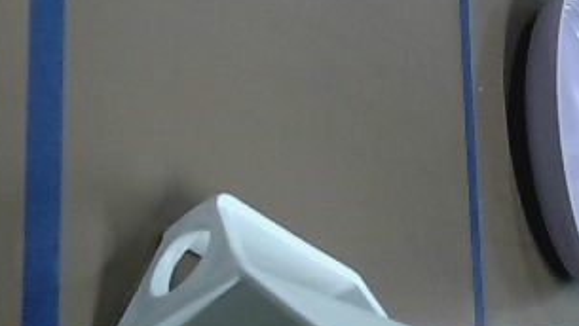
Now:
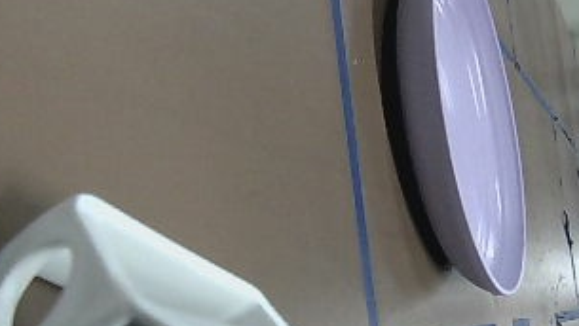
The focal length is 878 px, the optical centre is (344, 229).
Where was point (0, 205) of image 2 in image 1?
[168, 199]
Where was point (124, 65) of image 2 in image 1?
[267, 97]
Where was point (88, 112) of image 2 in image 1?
[236, 133]
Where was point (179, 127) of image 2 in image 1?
[309, 145]
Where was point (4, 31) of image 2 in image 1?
[180, 75]
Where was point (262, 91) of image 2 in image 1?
[386, 116]
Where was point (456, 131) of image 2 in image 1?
out of view
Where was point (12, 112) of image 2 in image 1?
[181, 133]
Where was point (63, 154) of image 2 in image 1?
[216, 164]
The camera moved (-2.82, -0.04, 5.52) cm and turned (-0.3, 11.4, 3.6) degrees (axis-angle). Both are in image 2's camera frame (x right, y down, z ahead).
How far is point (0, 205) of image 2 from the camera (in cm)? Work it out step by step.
In image 1: (168, 199)
Lens distortion: small
Corrected for the turn = (168, 199) rotated by (0.3, -11.4, -3.6) degrees = (-26, 210)
Parallax in x = -26 - 0 = -26 px
Pixels from centre = -26 - 344 = -370 px
Depth = (focal length * move right - pixels from centre * move ahead) / parallax = (878 * (-2.82) - (-370) * 5.52) / (-26) = (-2475.96 - (-2042.4)) / (-26) = -433.56 / (-26) = 16.7 cm
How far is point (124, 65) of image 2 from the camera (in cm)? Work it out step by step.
In image 1: (267, 97)
Lens distortion: small
Corrected for the turn = (267, 97) rotated by (0.3, -11.4, -3.6) degrees = (77, 98)
Parallax in x = 77 - 124 = -47 px
Pixels from centre = 77 - 344 = -267 px
Depth = (focal length * move right - pixels from centre * move ahead) / parallax = (878 * (-2.82) - (-267) * 5.52) / (-47) = (-2475.96 - (-1473.84)) / (-47) = -1002.12 / (-47) = 21.3 cm
